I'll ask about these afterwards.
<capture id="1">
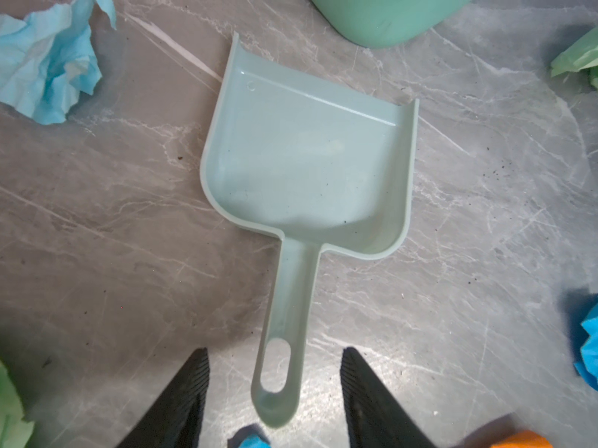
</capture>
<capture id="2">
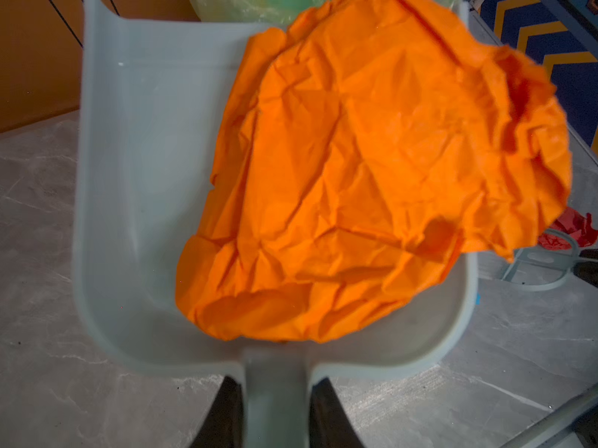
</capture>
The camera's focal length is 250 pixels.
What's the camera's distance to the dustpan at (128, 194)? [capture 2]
90 millimetres

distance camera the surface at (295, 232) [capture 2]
71 millimetres

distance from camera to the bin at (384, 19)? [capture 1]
158 millimetres

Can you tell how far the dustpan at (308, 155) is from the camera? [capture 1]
167 millimetres

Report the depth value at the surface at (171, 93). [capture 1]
148 millimetres

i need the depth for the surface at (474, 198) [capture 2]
76 millimetres

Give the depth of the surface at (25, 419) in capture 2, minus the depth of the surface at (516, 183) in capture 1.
92 millimetres

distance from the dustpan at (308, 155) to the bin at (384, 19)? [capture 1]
89 millimetres

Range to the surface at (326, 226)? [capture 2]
72 millimetres

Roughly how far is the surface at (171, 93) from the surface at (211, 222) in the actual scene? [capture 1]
80 millimetres

